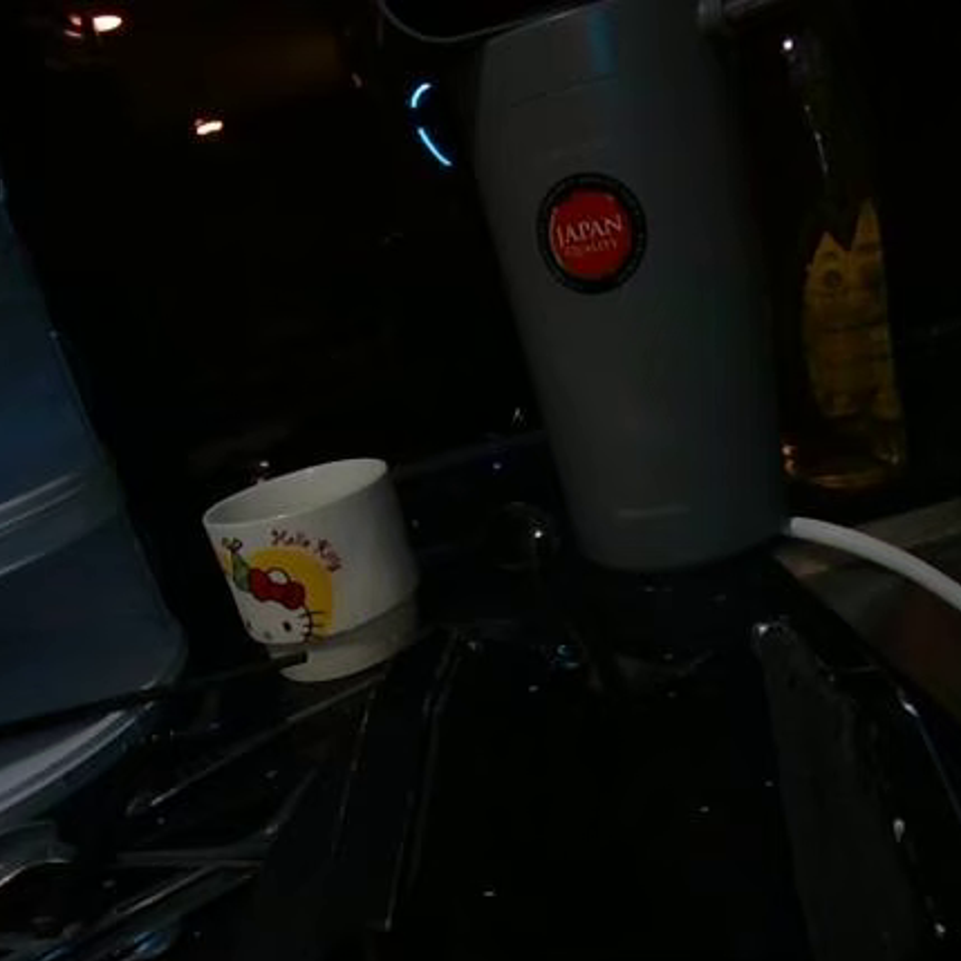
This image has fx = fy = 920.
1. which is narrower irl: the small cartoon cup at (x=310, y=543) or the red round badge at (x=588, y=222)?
The red round badge
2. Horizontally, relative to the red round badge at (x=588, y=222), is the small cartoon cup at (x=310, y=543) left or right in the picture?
Left
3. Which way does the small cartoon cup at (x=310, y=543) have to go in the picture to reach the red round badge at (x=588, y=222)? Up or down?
Up
